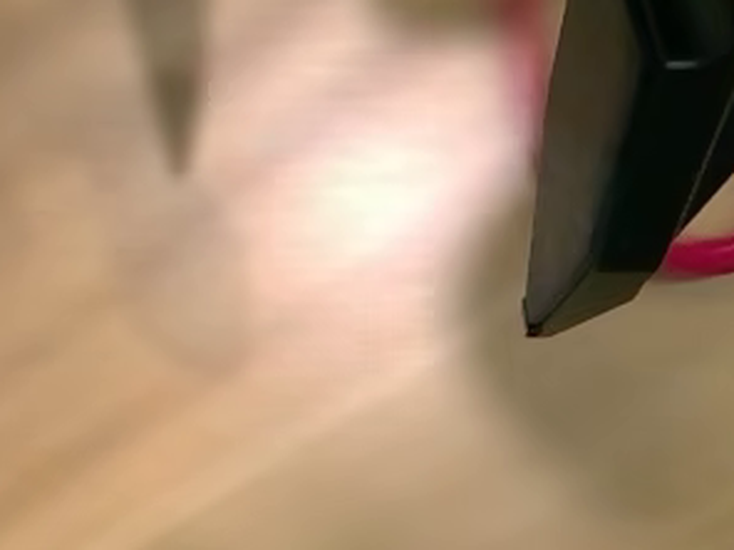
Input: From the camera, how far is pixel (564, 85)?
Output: Around 107 millimetres.
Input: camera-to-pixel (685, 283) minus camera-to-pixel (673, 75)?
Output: Close to 141 millimetres.
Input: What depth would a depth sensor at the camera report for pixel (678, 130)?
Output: About 87 millimetres from the camera.
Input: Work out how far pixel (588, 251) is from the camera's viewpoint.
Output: About 101 millimetres from the camera.
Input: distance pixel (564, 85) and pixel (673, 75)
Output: I get 26 millimetres.
